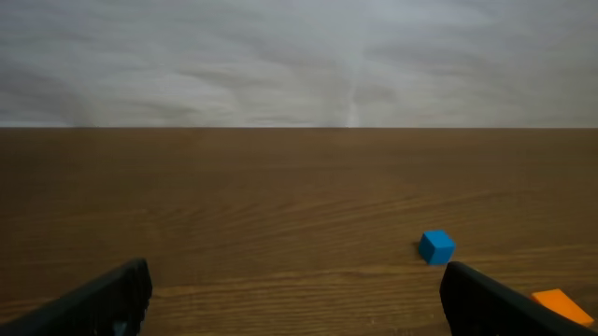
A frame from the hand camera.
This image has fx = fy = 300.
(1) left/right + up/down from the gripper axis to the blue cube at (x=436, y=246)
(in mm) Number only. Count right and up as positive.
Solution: [147, -152]
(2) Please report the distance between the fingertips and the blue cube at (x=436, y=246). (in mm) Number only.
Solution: 290
